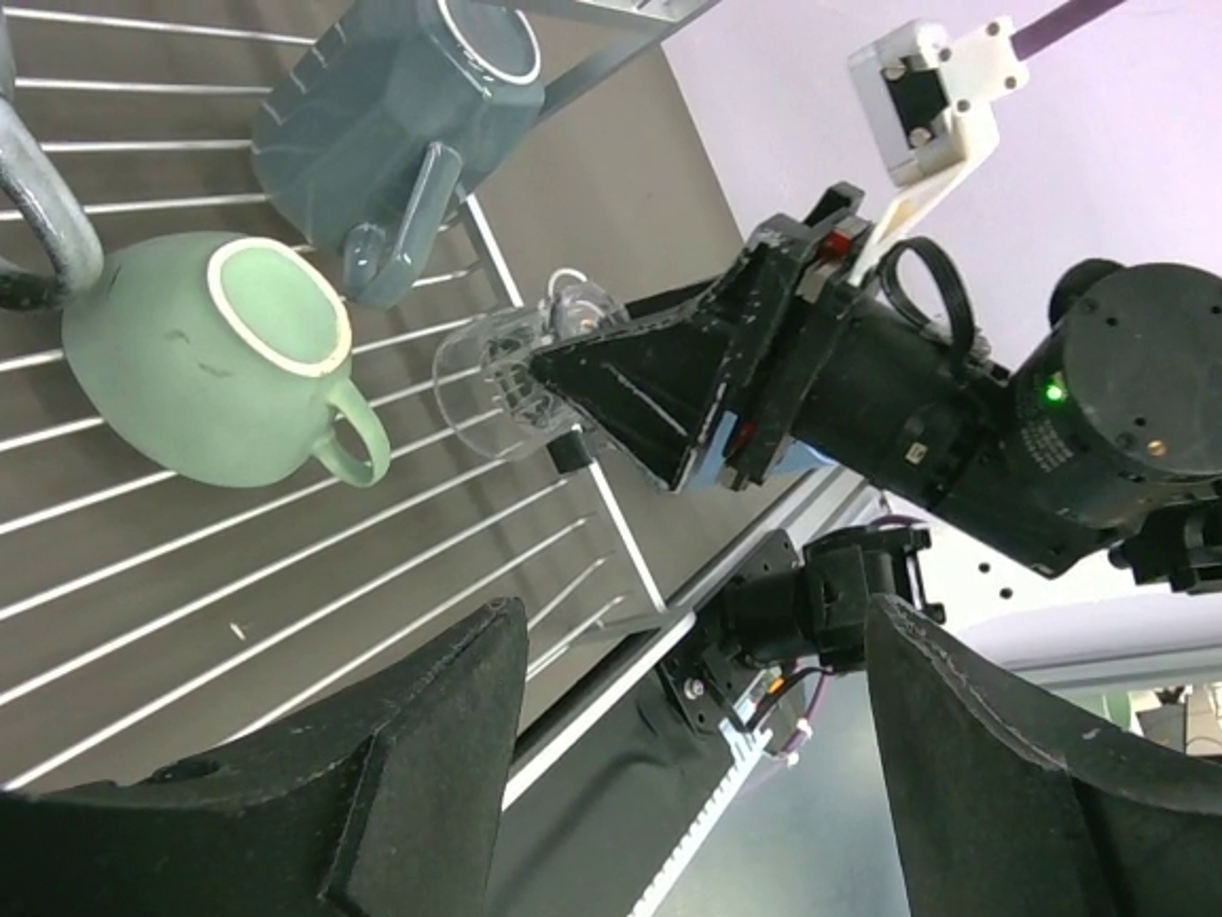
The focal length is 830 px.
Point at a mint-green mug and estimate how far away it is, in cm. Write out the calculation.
Pixel: (208, 339)
Edges: (68, 360), (350, 360)
Size in pixels = 350 − 68 = 282 px
True size ≈ 8.8 cm
Distance = focal length × true size / size in pixels = 830 × 8.8 / 282 = 25.9 cm
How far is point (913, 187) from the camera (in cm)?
24.4
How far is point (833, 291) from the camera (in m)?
0.248
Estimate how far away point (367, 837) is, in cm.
7.9
